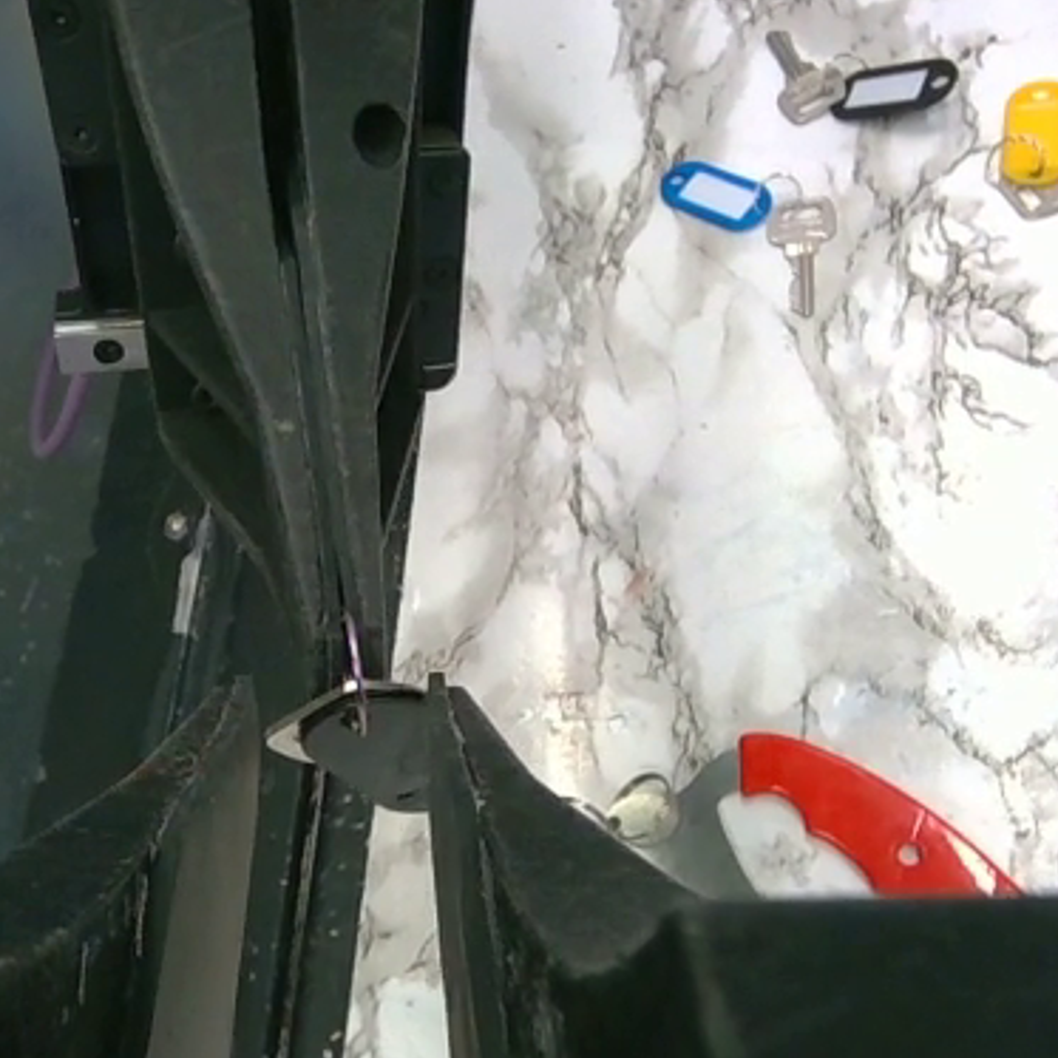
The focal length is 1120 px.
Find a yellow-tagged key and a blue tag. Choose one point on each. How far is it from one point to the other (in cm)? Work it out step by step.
Yellow-tagged key: at (1039, 112), depth ≈ 40.1 cm
Blue tag: at (704, 191), depth ≈ 44.6 cm
Gap in the image plane ≈ 11.1 cm
Depth gap = 44.6 - 40.1 = 4.5 cm
Total distance = √(gap in the image plane² + depth gap²) = √(11.1² + 4.5²) = 12.0 cm
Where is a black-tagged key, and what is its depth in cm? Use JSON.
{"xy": [906, 89], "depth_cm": 41.8}
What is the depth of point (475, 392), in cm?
45.3
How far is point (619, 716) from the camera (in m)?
0.38
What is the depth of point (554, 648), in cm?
39.8
